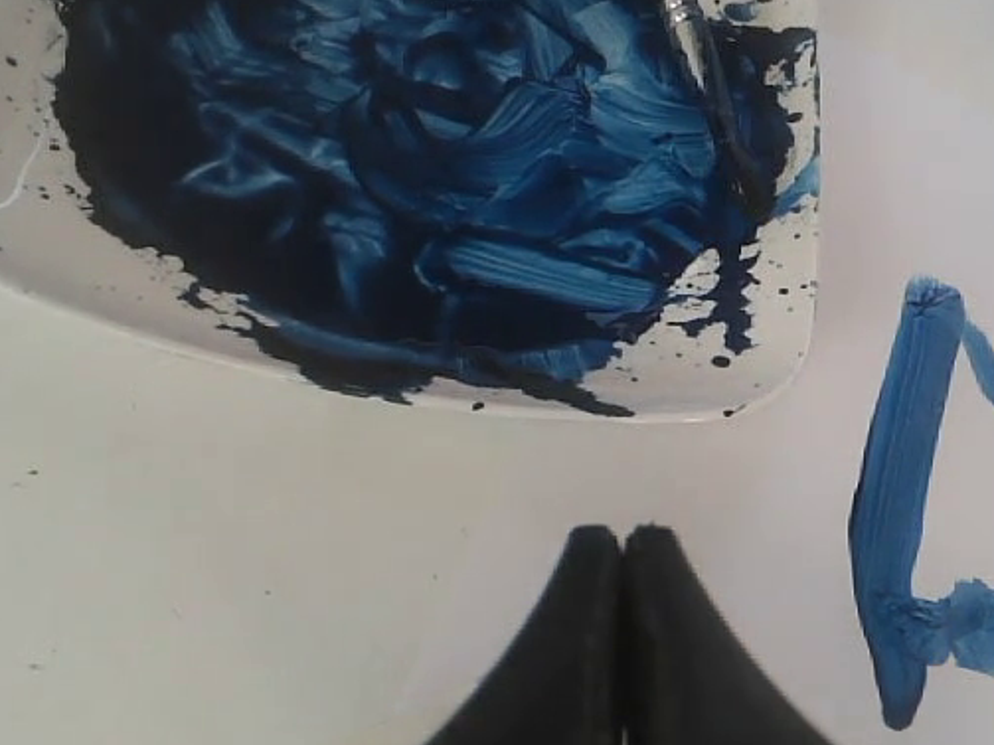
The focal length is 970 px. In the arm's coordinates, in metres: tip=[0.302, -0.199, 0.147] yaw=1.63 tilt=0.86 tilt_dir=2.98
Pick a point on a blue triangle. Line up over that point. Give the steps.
Blue triangle: at (989, 504)
Going straight down, the gripper lands at: (480, 719)
Gap right in the image ≈ 0.151 m
Gap up in the image ≈ 0.066 m
Image right, in the arm's axes = (cos(yaw), sin(yaw)) = (cos(1.63), sin(1.63)) = (-0.059, 0.998)
Image up, in the arm's axes = (-sin(yaw), cos(yaw)) = (-0.998, -0.059)
Move = gap right × image right + gap up × image up = 0.151 × (-0.059, 0.998) + 0.066 × (-0.998, -0.059) = (-0.075, 0.147) m
Target = tip + move = (0.302, -0.199) + (-0.075, 0.147) = (0.227, -0.052) m
Length of the move = √((-0.075)² + 0.147²) = 0.165 m
Lined up before the move (within 0.02 m)? 0.165 ≥ 0.02, so no
